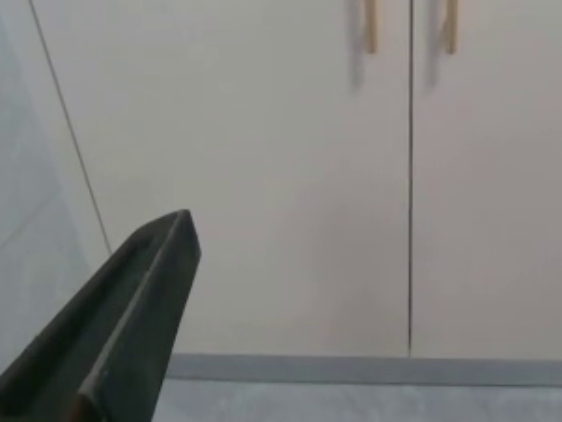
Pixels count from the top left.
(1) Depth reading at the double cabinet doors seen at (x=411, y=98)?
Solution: 26.2 inches
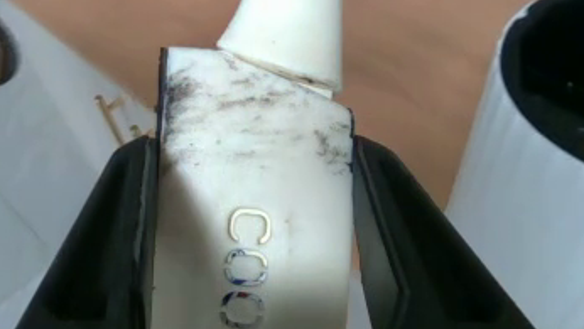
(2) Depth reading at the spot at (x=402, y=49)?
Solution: 23.2 inches
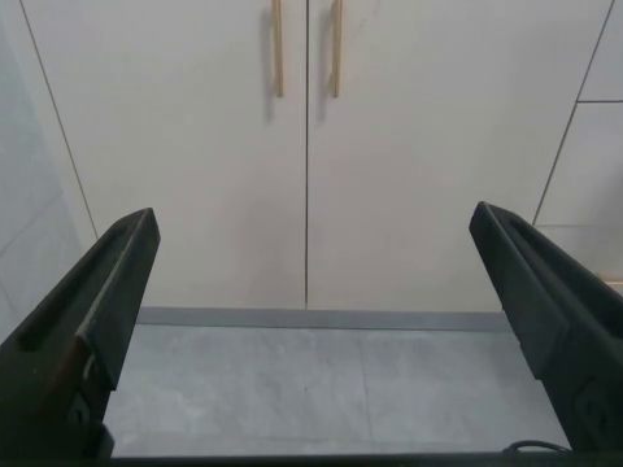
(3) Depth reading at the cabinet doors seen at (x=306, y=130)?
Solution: 26.4 inches
